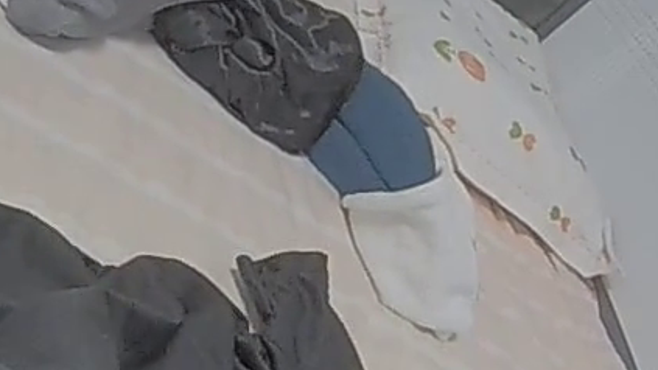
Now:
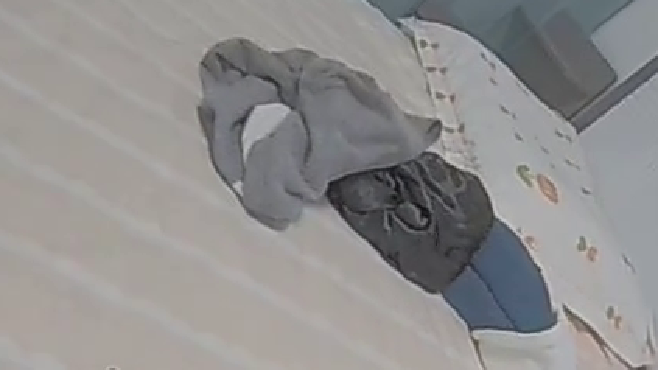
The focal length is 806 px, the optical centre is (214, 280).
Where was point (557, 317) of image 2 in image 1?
[446, 181]
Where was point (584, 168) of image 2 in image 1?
[539, 69]
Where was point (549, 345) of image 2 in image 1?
[427, 206]
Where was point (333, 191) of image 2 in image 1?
[155, 24]
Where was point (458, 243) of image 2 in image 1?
[317, 89]
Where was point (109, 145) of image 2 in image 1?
out of view
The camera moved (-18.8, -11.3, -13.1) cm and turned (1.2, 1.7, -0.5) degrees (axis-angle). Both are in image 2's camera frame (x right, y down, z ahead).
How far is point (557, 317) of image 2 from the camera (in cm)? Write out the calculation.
Same point in image 1: (446, 181)
Lens distortion: too large to triangulate
Depth by eye ~ 81.2 cm
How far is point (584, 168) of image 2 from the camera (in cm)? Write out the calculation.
Same point in image 1: (539, 69)
Lens distortion: too large to triangulate
Depth by eye ~ 150.1 cm
